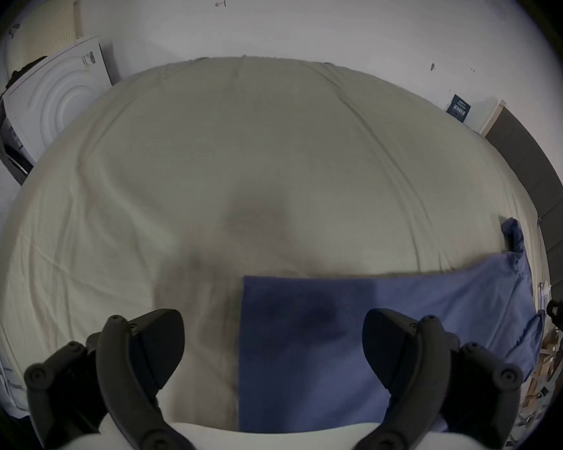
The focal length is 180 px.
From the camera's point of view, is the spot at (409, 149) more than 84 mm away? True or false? True
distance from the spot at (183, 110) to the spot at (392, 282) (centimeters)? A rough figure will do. Approximately 31 cm
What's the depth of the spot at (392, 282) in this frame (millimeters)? Approximately 115 mm
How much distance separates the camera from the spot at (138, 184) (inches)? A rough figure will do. Approximately 5 in
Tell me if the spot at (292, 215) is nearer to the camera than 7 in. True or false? True
